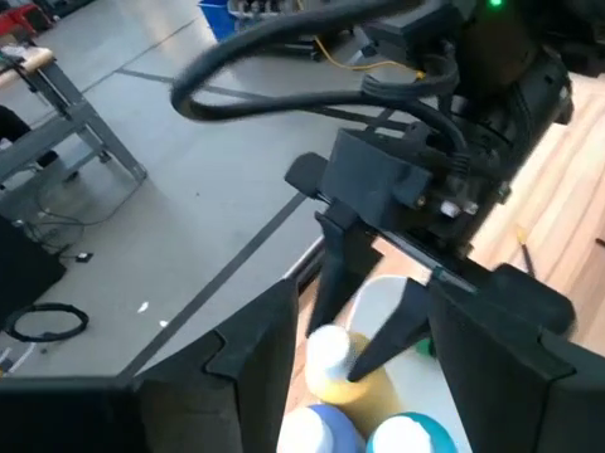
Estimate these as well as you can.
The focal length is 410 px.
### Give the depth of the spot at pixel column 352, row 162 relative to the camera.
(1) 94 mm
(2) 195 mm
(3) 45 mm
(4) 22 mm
2

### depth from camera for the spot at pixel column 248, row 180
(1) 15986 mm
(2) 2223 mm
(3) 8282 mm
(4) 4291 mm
2

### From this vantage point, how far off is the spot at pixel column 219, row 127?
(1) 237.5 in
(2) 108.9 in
2

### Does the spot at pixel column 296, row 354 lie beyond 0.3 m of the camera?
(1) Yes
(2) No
1

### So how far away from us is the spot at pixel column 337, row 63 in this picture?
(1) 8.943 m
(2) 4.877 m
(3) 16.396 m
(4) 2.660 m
4

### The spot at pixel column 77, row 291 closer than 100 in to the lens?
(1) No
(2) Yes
2

